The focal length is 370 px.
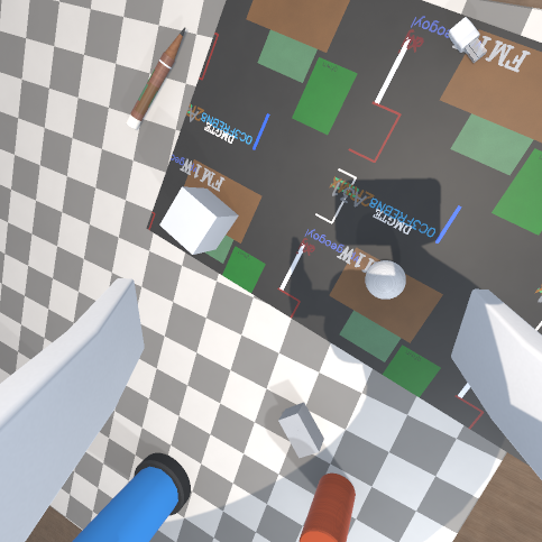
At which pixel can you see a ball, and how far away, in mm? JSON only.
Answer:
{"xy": [385, 279], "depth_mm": 362}

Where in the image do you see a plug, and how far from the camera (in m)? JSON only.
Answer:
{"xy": [467, 39], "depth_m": 0.328}

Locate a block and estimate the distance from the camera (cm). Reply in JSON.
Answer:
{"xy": [198, 220], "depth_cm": 40.9}

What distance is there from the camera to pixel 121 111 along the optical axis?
0.483 meters

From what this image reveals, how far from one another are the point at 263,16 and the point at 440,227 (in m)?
0.291

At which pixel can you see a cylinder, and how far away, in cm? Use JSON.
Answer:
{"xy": [328, 522], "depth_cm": 39.0}

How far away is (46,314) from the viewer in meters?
0.599

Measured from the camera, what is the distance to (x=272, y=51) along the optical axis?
0.402m

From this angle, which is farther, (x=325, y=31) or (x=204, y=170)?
(x=204, y=170)

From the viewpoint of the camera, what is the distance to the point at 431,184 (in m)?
0.369

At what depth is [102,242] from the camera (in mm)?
532

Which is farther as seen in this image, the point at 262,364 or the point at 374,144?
the point at 262,364

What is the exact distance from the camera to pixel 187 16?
0.430 metres

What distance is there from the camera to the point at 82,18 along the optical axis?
481 mm

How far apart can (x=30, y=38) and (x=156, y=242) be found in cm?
33.5

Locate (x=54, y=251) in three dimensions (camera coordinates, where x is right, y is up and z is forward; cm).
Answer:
(-33.1, 2.9, 56.9)

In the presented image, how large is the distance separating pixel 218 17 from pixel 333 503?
1.832 ft

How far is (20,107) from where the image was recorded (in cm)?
54.4

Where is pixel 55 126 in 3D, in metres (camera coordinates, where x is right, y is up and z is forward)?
(-0.304, 0.204, 0.527)

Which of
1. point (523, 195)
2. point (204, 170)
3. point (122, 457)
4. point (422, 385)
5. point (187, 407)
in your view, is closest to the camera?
point (523, 195)

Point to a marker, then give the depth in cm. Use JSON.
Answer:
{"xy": [154, 83], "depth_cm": 44.5}

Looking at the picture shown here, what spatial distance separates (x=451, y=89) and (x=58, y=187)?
51.9 cm
